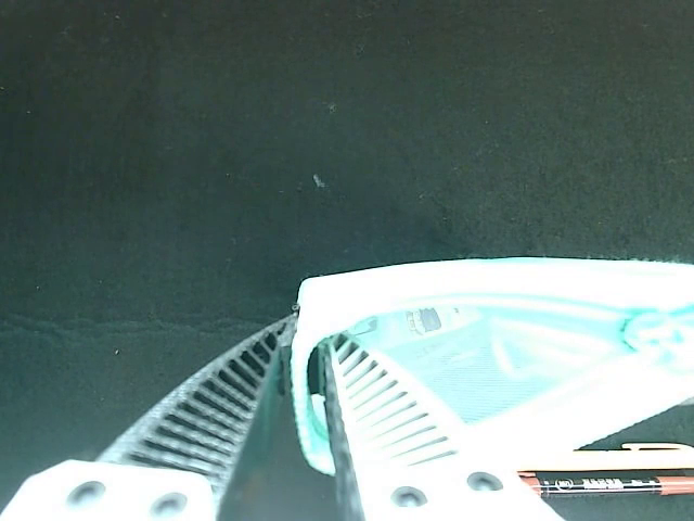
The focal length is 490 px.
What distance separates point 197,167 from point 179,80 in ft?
0.197

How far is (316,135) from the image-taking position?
12.24 inches

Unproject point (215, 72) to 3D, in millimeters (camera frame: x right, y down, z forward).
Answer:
(-85, -118, 318)

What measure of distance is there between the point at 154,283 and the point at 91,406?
0.079 metres

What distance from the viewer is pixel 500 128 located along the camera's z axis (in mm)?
308

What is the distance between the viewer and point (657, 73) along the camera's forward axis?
310 millimetres

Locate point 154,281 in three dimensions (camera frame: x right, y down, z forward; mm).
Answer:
(-117, 16, 298)

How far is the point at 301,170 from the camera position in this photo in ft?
1.008

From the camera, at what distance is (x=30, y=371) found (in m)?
0.290

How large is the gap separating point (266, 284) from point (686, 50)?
0.305 meters

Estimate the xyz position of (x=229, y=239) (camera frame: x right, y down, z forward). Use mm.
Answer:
(-72, -10, 301)

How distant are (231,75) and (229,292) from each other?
140 mm

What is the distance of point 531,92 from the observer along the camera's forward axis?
31.2 cm

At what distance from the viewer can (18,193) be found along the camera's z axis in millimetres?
307

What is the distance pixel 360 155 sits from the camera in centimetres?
30.8

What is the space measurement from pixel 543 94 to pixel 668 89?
0.257 feet

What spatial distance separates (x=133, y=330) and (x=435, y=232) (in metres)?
0.190

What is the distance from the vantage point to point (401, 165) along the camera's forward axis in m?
0.305
